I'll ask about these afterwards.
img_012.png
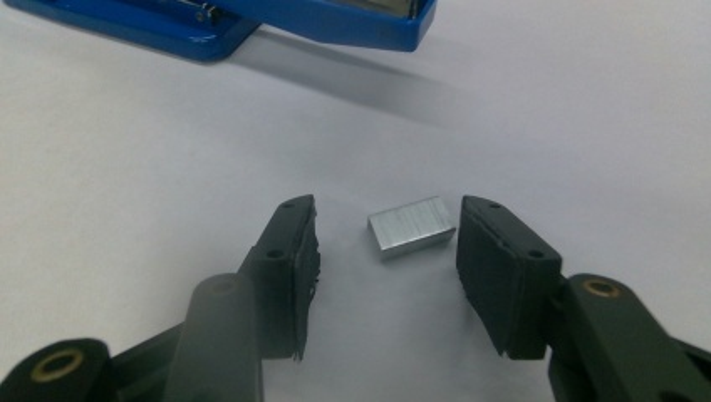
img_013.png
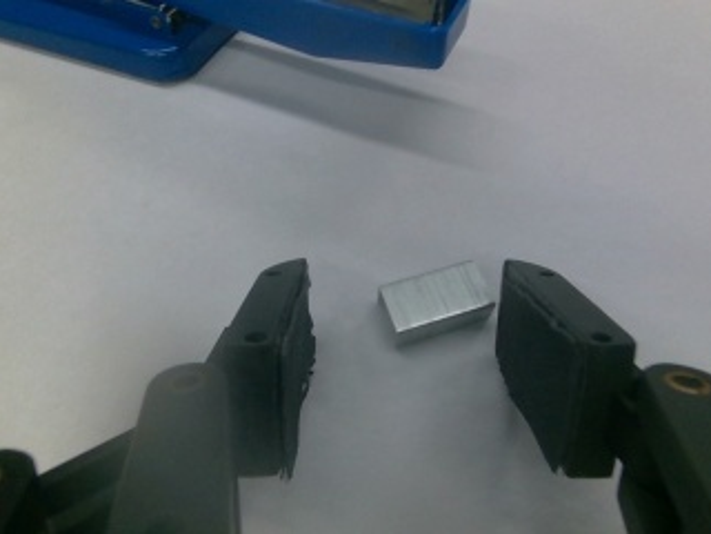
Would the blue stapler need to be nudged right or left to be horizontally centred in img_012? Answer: right
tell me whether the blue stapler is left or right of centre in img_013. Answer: left
